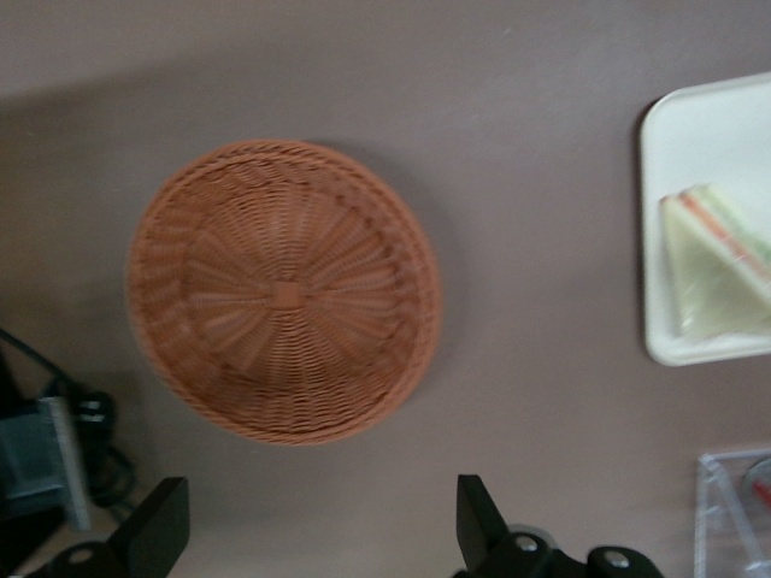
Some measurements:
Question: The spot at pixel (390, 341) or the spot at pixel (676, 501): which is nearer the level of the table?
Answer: The spot at pixel (676, 501).

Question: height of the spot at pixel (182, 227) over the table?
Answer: 29 mm.

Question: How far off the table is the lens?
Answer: 464 mm.

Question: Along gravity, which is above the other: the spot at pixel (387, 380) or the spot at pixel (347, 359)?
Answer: The spot at pixel (387, 380).

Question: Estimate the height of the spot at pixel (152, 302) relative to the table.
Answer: 42 mm.

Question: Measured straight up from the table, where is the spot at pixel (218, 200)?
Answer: 20 mm.

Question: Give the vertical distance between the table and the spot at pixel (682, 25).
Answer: 0 mm.

